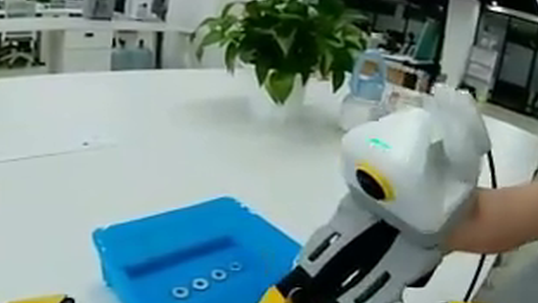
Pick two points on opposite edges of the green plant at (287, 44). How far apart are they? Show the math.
True size ≈ 32.9 cm
Endpoints: (225, 60), (359, 27)
Size in pixels = √((359 − 225)² + (60 − 27)²) = 138 px
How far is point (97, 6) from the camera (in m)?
2.934
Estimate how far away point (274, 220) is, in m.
0.473
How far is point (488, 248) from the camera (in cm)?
20.9
